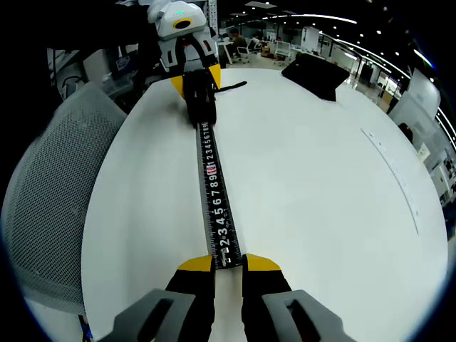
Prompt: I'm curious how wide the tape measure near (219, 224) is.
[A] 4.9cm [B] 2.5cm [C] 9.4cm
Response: [B] 2.5cm

